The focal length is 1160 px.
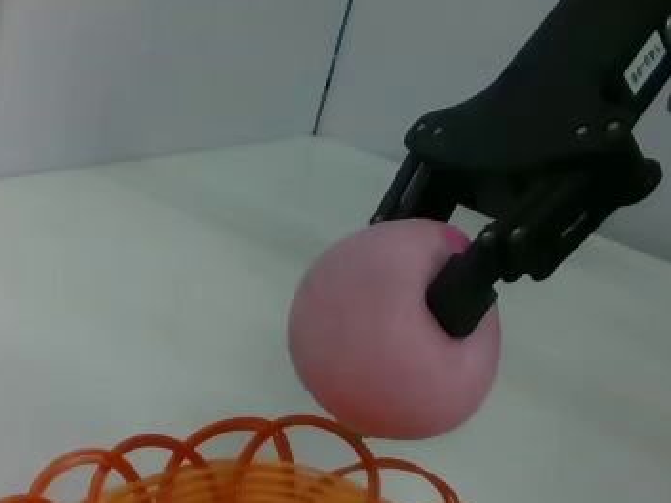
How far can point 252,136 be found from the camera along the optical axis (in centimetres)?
82.7

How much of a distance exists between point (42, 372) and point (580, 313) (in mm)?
342

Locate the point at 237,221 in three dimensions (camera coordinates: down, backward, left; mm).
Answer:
(-17, -662, 56)

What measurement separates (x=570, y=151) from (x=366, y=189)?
478 mm

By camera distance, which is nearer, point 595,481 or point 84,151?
point 595,481

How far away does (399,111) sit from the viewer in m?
0.885

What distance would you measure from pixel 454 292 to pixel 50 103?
373mm

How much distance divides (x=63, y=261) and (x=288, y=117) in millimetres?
348

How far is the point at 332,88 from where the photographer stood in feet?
2.957

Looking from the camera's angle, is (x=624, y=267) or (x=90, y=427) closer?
(x=90, y=427)

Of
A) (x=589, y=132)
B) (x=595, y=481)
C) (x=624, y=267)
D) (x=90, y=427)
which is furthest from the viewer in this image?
(x=624, y=267)

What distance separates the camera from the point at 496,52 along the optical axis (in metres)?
0.847

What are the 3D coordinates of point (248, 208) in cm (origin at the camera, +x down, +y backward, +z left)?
(-2.6, -69.1, 5.2)

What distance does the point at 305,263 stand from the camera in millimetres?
626

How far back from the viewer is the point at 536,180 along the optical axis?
13.10 inches

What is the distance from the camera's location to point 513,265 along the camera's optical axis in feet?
1.058

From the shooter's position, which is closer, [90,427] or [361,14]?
[90,427]

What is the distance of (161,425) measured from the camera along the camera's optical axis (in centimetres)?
41.6

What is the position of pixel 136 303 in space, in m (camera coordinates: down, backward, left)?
(0.023, -0.515, 0.089)

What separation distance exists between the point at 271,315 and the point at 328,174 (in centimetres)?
28.5

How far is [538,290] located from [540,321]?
0.174 feet

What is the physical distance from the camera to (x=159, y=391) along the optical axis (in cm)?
44.2

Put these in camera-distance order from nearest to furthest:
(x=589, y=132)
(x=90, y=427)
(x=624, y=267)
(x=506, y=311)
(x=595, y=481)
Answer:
(x=589, y=132) → (x=90, y=427) → (x=595, y=481) → (x=506, y=311) → (x=624, y=267)
